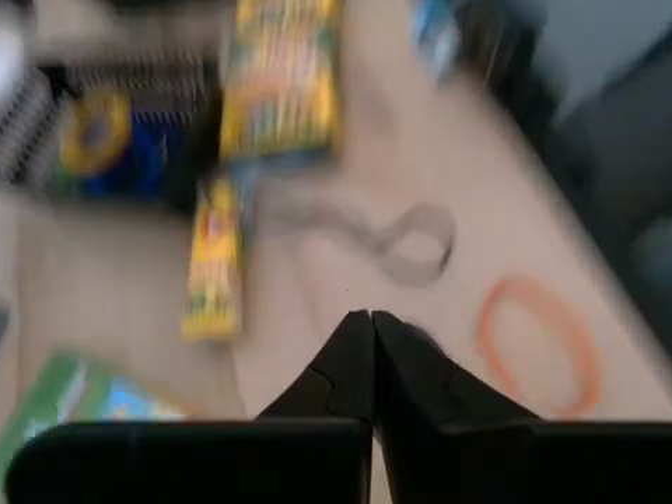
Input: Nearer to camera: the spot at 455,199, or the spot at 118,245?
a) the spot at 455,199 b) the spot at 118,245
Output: a
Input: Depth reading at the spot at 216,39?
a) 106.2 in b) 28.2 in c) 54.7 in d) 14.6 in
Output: d
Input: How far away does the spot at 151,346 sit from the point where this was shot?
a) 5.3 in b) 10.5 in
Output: b
